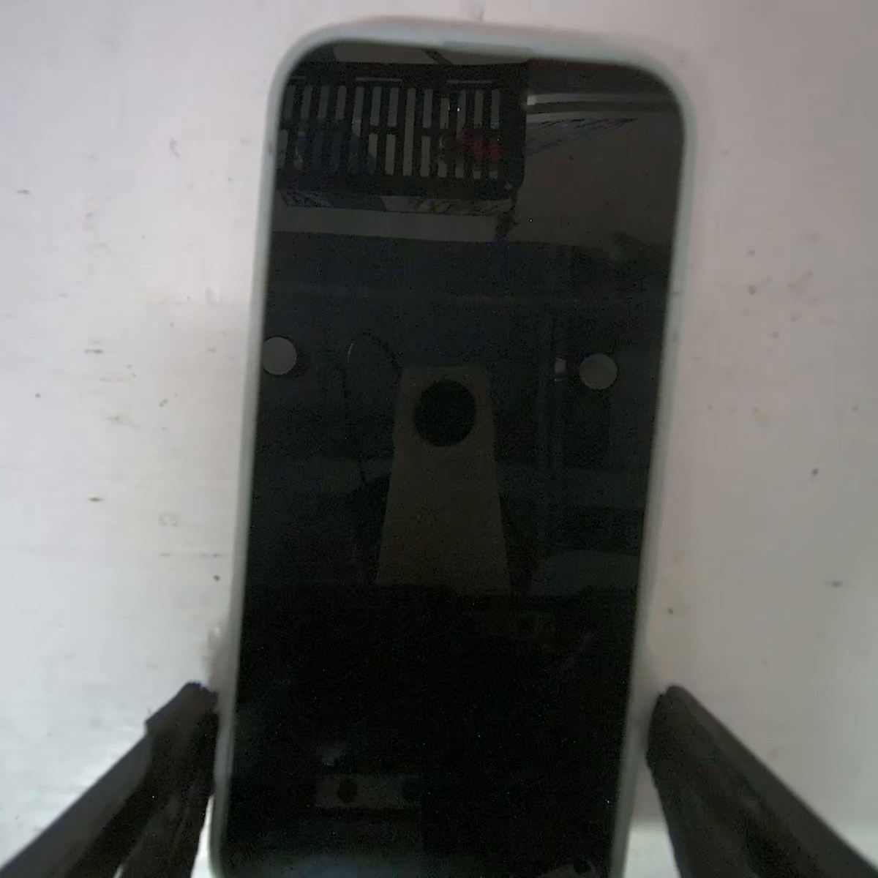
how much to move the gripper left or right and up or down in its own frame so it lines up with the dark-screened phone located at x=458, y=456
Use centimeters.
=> right 0.5 cm / up 4.3 cm
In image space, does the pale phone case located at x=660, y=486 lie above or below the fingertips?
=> above
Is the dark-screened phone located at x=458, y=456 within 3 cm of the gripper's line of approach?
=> no
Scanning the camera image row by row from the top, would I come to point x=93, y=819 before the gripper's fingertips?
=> no
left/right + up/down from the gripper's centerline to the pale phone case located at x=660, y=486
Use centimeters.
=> right 4.5 cm / up 3.5 cm
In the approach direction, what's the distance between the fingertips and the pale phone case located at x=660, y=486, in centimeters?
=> 2.0 cm
